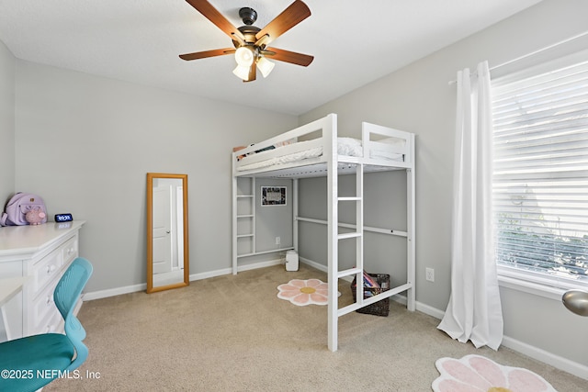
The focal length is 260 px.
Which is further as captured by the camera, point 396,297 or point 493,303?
point 396,297

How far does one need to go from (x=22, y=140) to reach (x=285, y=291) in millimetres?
2985

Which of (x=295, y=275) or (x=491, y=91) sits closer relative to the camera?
(x=491, y=91)

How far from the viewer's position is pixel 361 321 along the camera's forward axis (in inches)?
89.1

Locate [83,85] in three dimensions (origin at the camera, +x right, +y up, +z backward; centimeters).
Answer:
(-220, 115, -271)

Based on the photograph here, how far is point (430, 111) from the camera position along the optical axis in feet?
7.73

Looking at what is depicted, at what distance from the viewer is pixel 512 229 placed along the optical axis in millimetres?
1908

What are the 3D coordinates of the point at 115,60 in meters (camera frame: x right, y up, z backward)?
(-1.69, 1.29, -2.46)

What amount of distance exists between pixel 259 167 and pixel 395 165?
1393 millimetres

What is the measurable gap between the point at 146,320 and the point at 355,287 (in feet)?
6.37

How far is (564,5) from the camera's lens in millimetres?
1626

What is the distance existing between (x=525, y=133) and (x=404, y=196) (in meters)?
1.03

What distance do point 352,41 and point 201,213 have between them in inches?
102

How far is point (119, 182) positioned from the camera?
114 inches

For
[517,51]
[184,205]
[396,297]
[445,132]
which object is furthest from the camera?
[184,205]

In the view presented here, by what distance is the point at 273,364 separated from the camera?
66.9 inches

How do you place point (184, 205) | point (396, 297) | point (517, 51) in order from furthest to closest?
point (184, 205) > point (396, 297) > point (517, 51)

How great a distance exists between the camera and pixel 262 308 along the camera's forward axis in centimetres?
253

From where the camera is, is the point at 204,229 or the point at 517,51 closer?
the point at 517,51

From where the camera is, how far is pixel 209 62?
252cm

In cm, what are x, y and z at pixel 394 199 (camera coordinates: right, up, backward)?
(104, -4, -268)

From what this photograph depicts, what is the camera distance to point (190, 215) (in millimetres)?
3316

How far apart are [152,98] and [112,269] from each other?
1997mm
